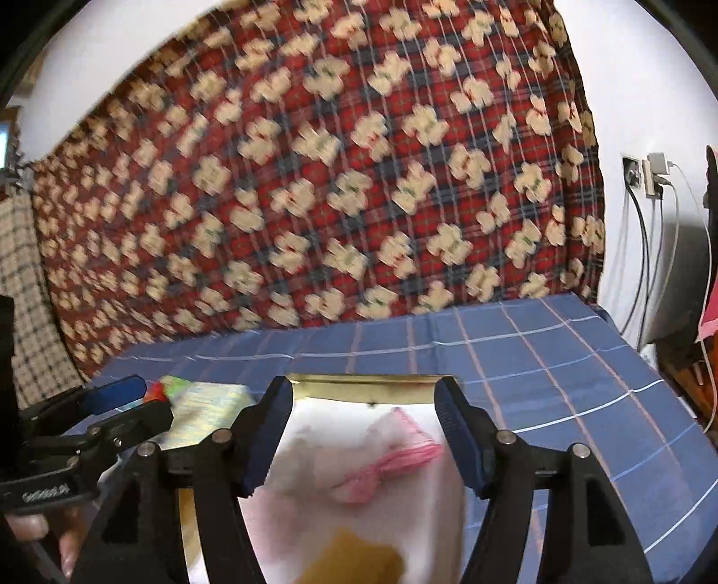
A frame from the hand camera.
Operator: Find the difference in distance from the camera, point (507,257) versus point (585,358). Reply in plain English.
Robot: Point (507,257) sits deeper in the scene than point (585,358), by 0.163 meters.
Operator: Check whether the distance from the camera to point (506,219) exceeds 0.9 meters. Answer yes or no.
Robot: No
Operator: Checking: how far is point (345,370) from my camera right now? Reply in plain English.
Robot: The distance from the camera to point (345,370) is 0.388 meters.
